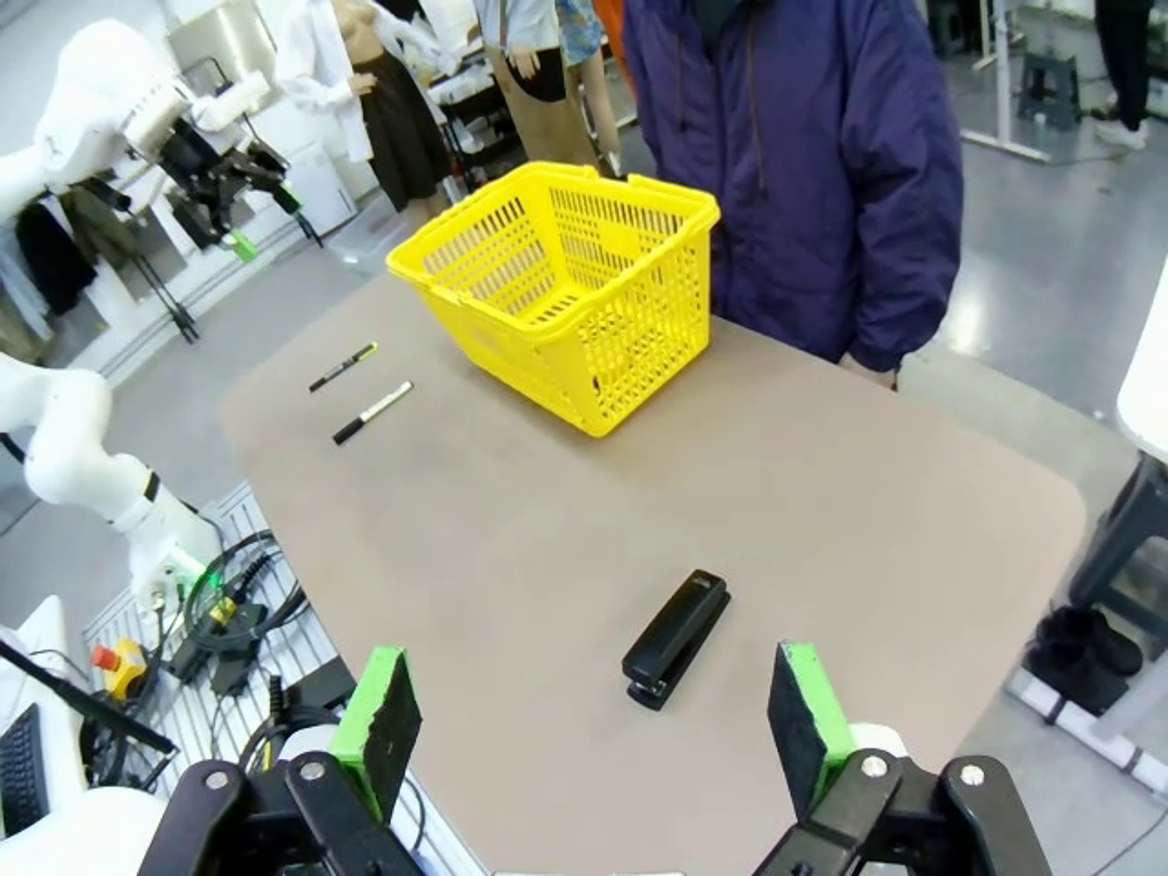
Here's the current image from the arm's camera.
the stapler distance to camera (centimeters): 50.3
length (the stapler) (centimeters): 12.2
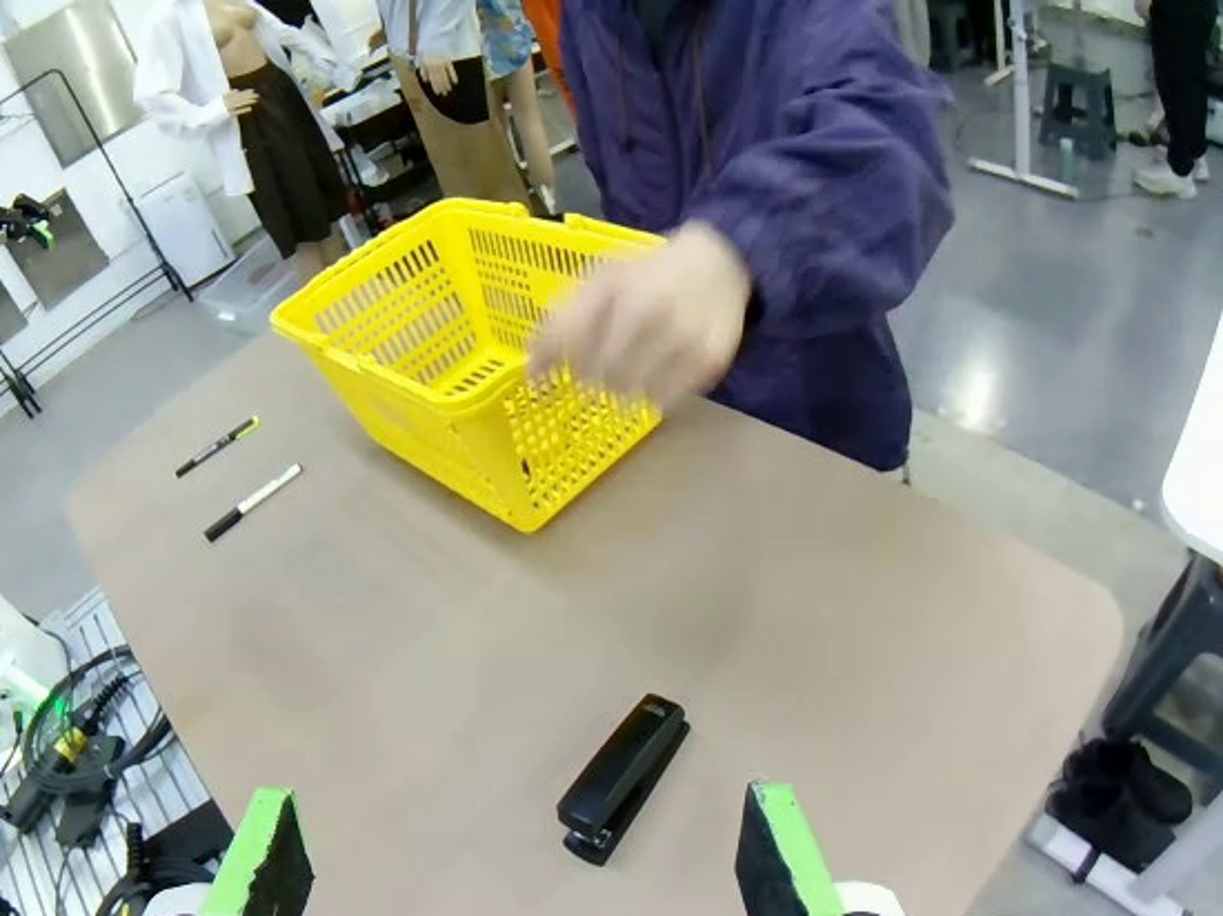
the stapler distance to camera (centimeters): 50.0
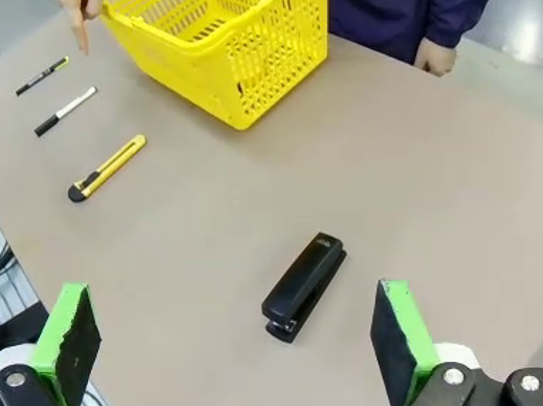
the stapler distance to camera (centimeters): 49.8
